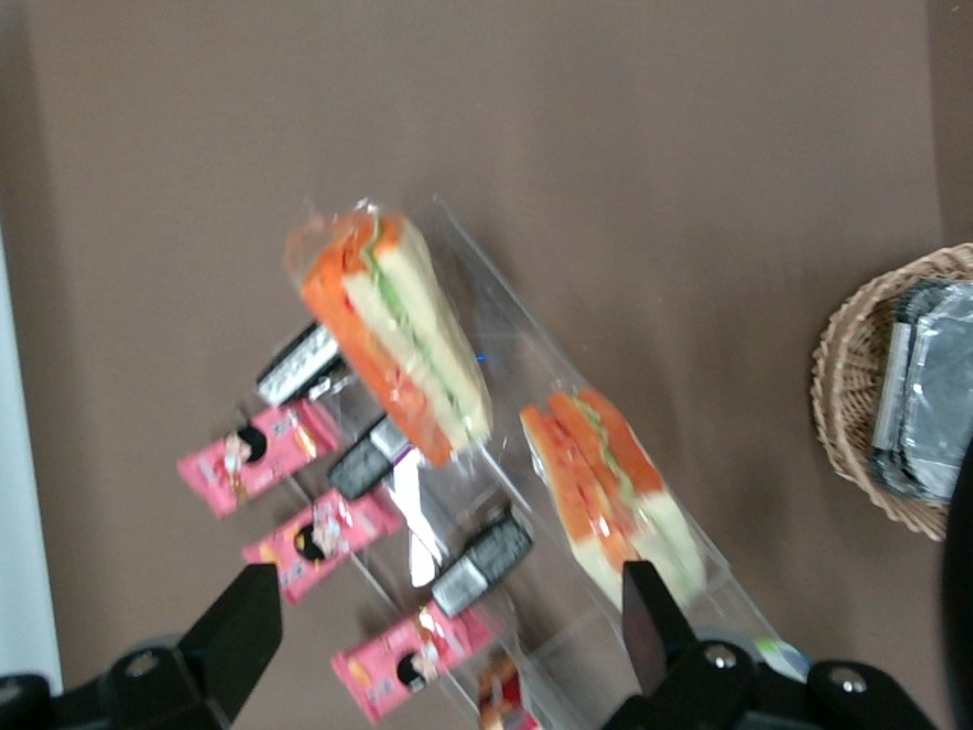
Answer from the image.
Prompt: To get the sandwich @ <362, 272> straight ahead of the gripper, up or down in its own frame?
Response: Up

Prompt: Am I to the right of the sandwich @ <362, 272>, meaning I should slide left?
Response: Yep

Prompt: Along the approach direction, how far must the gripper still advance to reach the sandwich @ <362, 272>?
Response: 10.1 centimetres

